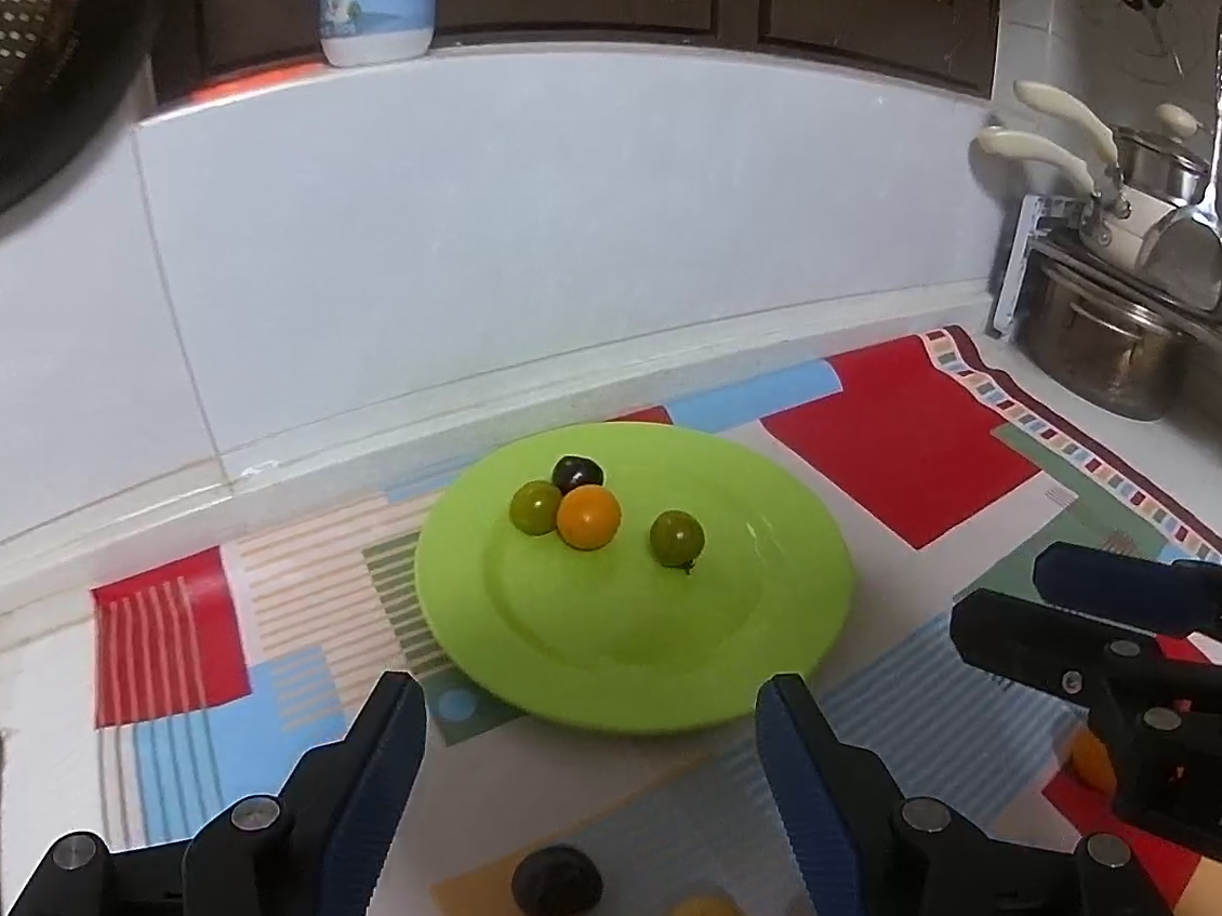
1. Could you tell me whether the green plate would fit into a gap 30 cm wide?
Yes
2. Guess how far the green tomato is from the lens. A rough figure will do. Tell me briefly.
Measured from the camera, the green tomato is 33 cm away.
